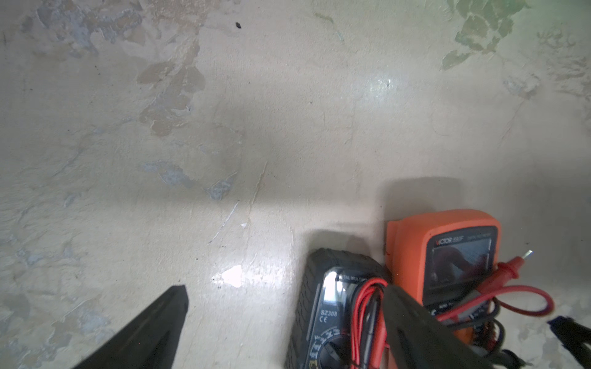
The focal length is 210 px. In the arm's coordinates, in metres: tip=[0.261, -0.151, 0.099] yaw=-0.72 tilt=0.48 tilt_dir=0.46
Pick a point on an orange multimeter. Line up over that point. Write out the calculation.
Orange multimeter: at (442, 247)
Spot straight below the gripper: (269, 241)
Gap right in the image ≈ 0.121 m
Gap up in the image ≈ 0.002 m
Image right, in the arm's axes = (cos(yaw), sin(yaw)) = (cos(-0.72), sin(-0.72)) = (0.752, -0.659)
Image up, in the arm's axes = (-sin(yaw), cos(yaw)) = (0.659, 0.752)
Move = gap right * image right + gap up * image up = 0.121 * (0.752, -0.659) + 0.002 * (0.659, 0.752) = (0.092, -0.078) m
Goal = tip + move = (0.261, -0.151) + (0.092, -0.078) = (0.353, -0.229) m
Length of the move = sqrt(0.092^2 + (-0.078)^2) = 0.121 m
Lined up already (within 0.02 m)? 0.121 >= 0.02, so no
